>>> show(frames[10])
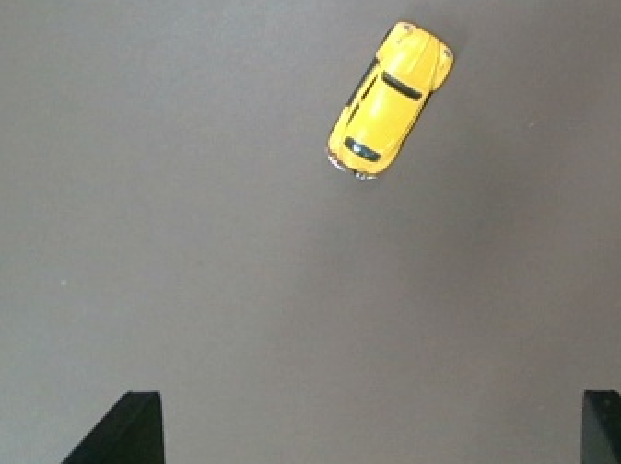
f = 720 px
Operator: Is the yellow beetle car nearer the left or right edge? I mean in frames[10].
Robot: right
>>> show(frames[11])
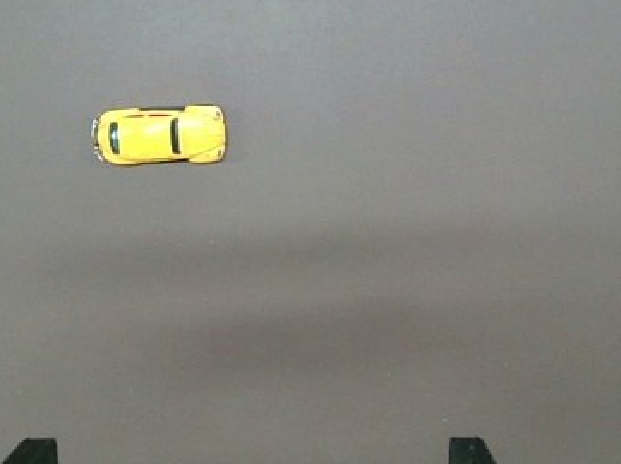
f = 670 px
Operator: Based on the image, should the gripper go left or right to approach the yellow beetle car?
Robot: left
